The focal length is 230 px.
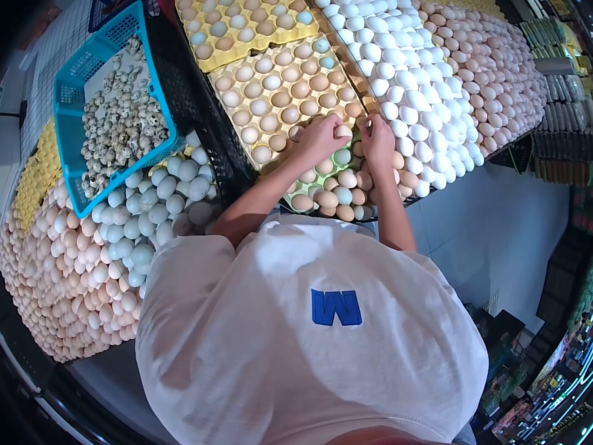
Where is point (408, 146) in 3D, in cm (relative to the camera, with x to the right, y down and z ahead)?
(26.0, -18.1, 46.8)

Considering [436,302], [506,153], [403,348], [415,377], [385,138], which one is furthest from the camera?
[506,153]

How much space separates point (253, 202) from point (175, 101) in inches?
11.85

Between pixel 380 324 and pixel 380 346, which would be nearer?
pixel 380 346

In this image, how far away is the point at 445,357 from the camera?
154 mm

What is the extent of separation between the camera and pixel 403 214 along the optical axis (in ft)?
1.374

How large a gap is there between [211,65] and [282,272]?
0.457m

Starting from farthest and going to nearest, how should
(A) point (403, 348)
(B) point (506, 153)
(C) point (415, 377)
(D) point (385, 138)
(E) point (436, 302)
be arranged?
(B) point (506, 153) > (D) point (385, 138) > (E) point (436, 302) > (A) point (403, 348) > (C) point (415, 377)

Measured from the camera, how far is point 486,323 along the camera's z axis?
1.526m

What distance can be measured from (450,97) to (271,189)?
19.08 inches

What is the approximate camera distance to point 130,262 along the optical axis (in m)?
0.451

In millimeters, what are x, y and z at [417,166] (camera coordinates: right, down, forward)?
(285, -136, 472)

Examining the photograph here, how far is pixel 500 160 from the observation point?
1.264 m

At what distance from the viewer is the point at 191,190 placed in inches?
17.78

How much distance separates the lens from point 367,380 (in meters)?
0.151

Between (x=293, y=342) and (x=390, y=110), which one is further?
(x=390, y=110)

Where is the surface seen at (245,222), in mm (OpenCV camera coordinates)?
(-86, 0, 379)

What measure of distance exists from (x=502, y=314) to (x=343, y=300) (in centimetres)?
291.0

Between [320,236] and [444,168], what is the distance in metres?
0.355

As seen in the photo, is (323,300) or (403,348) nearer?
(403,348)

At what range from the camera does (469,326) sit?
166 millimetres

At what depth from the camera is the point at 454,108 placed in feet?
1.279

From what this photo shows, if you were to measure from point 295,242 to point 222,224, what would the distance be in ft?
0.457
